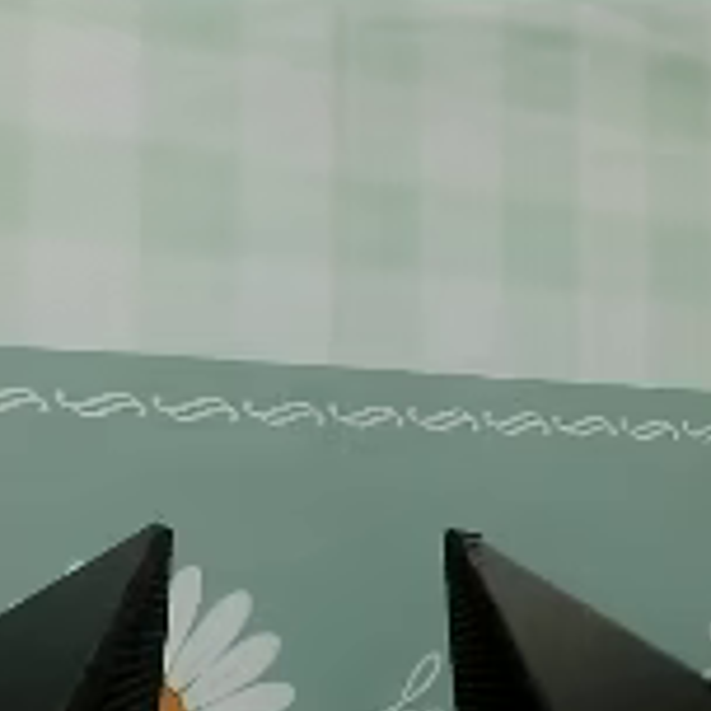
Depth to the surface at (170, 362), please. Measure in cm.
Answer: I'd say 40.6 cm.
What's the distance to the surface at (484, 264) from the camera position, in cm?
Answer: Roughly 47.4 cm from the viewpoint.
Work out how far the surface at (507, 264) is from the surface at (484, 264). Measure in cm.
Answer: That's roughly 1.2 cm.
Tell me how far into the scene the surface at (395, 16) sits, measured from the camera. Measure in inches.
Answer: 18.6 in, roughly.
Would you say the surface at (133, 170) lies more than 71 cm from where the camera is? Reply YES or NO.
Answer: NO
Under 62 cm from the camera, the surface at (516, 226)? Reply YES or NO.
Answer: YES
